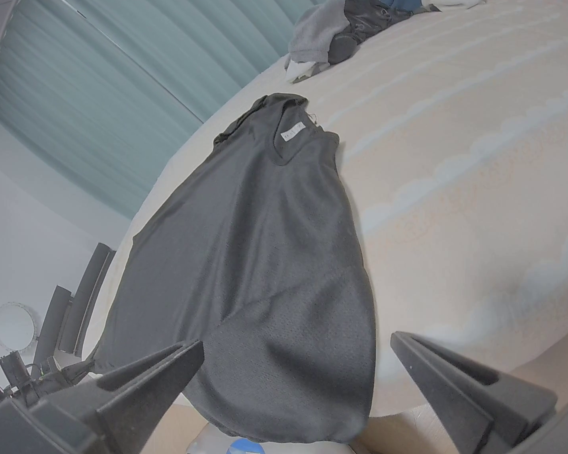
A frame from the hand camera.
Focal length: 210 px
How far is the spot at (390,207) from where the picture was taken?
4.6 inches
Roughly how far is the spot at (390,207) from the spot at (406,305) in the actual scene?
2.3 inches
Which of the spot at (235,305) or the spot at (406,305) is the shorter distance from the camera?
the spot at (406,305)
Farther one, the spot at (278,384) or the spot at (182,143)?
the spot at (182,143)
Guess how far the spot at (316,334) is from the lens.
3.9 inches
what is distance between the spot at (440,300) and the spot at (316,334)
2.5 inches
